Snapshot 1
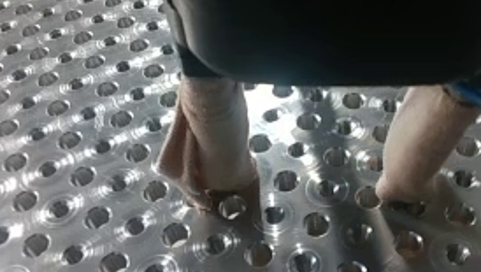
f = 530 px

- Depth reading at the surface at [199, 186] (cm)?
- 16.8 centimeters.
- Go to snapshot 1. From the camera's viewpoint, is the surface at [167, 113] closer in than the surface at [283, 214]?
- No.
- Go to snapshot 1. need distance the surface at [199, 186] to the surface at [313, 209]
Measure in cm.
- 3.7 centimeters.
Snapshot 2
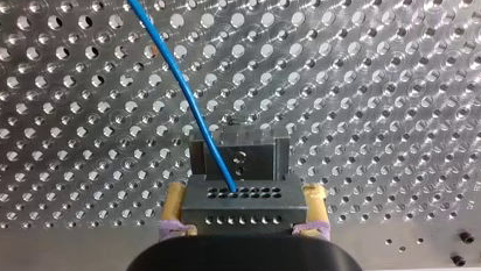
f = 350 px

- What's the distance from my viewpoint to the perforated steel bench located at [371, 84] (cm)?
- 24.5 centimeters.
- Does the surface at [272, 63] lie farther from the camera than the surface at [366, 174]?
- No.
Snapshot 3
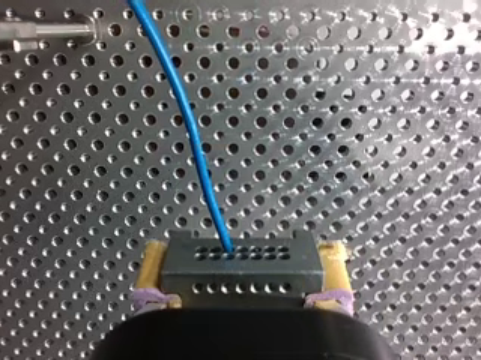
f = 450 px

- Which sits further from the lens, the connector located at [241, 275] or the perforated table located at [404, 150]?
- The perforated table.
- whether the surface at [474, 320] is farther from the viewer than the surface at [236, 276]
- Yes.
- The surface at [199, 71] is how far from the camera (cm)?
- 31.2 centimeters.
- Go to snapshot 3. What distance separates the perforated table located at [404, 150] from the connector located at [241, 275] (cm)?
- 25.4 centimeters.
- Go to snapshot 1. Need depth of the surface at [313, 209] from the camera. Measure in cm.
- 17.0 centimeters.
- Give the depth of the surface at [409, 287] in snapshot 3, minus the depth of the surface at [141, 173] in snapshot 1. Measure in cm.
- 16.5 centimeters.
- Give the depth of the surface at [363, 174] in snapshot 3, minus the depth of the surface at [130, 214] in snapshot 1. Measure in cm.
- 15.0 centimeters.
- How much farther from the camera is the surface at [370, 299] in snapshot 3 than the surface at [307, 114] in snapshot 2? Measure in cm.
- 10.6 centimeters.
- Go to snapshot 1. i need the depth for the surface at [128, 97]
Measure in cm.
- 22.0 centimeters.
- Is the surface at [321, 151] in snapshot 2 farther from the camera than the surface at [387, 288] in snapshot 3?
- No.
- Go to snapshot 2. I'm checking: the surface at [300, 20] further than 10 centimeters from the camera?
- Yes.
